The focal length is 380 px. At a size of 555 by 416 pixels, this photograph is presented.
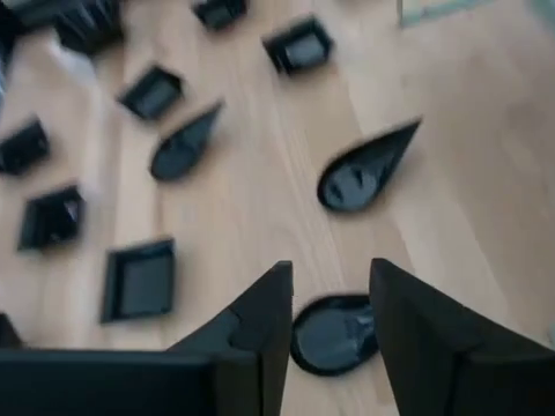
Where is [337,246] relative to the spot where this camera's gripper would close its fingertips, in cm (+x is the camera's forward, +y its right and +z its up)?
(16.5, 2.9, -1.0)

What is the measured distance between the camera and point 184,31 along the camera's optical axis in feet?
1.490

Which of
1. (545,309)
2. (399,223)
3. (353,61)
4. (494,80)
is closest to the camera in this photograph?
(545,309)

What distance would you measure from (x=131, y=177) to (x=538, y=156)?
0.346 metres

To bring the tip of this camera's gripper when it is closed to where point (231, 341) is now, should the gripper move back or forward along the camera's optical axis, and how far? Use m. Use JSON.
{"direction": "back", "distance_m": 0.048}

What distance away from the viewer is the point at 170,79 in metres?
0.401

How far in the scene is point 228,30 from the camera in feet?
1.415

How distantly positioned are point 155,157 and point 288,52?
166 mm

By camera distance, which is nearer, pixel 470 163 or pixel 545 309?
pixel 545 309

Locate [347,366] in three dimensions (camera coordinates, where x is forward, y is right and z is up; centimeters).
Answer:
(22.9, 4.4, -9.9)

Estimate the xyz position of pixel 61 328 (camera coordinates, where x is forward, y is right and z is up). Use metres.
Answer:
(0.306, -0.174, -0.098)

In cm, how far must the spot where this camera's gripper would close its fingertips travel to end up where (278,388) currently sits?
4.0

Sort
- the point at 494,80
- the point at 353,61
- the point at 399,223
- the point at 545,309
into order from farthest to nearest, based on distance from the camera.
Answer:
the point at 353,61 → the point at 494,80 → the point at 399,223 → the point at 545,309

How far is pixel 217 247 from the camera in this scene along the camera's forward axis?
301 millimetres

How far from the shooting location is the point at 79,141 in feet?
1.351

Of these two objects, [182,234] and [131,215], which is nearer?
[182,234]

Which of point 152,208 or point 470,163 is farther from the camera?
point 152,208

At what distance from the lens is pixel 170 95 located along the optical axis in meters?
0.395

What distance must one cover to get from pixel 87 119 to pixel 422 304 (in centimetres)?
44.4

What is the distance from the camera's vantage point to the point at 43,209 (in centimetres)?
36.4

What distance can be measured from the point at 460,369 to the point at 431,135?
0.882 feet

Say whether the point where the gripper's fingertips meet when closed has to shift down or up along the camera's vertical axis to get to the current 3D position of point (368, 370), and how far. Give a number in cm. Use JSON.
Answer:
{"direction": "down", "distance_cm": 8.2}

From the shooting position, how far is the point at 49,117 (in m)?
0.449

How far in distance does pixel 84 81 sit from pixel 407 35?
14.85 inches

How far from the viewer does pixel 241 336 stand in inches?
2.45

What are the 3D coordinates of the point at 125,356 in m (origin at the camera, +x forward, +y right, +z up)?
(0.036, -0.014, -0.014)

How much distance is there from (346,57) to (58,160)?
32.0 cm
